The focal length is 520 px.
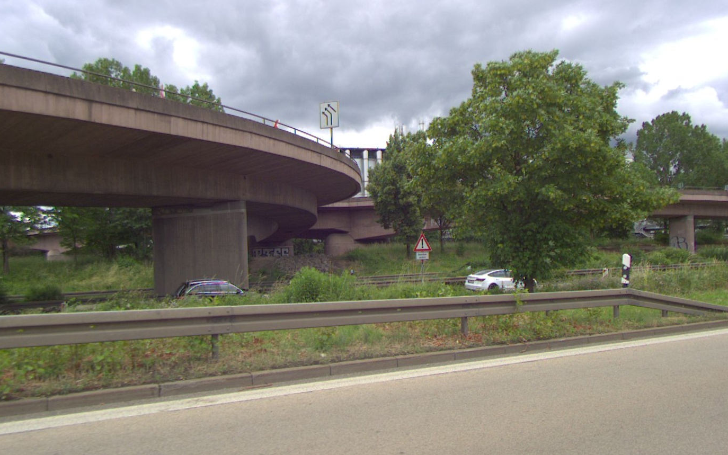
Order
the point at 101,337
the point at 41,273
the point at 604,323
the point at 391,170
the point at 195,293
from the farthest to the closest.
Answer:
the point at 391,170
the point at 41,273
the point at 195,293
the point at 604,323
the point at 101,337

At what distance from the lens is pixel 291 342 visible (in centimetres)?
747

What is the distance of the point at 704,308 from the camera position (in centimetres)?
1204

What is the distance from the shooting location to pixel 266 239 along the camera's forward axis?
227 feet

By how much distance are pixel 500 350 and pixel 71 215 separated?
45.7m

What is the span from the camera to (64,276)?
40843mm

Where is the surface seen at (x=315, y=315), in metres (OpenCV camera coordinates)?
(-0.63, 1.09, 6.65)

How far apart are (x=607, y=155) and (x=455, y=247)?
44.7 meters

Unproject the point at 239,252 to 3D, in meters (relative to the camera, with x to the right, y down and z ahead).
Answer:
(-6.92, 1.34, 28.53)

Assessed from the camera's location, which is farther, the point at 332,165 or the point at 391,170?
the point at 391,170

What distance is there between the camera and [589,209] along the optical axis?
15979 mm

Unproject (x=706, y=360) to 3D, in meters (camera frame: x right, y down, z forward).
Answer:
(4.71, 1.78, 7.46)

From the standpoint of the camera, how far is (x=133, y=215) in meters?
43.8

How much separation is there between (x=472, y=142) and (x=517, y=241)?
3.49m

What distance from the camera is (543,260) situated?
15907 millimetres

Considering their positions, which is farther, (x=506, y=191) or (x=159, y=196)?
(x=159, y=196)

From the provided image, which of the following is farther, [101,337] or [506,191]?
[506,191]

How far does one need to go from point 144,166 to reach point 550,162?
54.1ft

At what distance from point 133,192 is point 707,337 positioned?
68.3 feet

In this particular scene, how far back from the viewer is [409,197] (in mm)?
52372

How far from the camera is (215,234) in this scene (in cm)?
2802

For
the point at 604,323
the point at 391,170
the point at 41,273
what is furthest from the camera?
the point at 391,170

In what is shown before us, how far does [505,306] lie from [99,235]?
46666 mm
